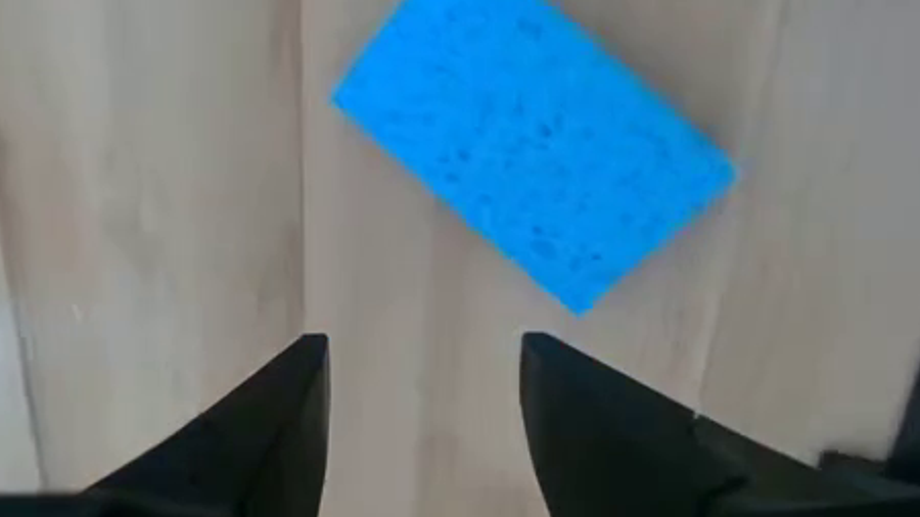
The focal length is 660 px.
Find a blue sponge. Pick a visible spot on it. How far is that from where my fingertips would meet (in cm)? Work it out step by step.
Where the fingertips would meet: pixel (430, 368), depth: about 11.0 cm
Blue sponge: pixel (493, 97), depth: about 19.3 cm
Ahead = object depth - fingertip depth = 19.3 - 11.0 = 8.3 cm
Right of the fingertips: about 2.6 cm
Down from the fingertips: about -6.5 cm
Straight-line distance = sqrt(ahead^2 + right^2 + down^2) = sqrt(8.3^2 + 2.6^2 + (-6.5)^2) = 10.9 cm
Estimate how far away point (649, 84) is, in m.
0.194
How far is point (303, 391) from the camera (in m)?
0.082
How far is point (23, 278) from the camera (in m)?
0.281
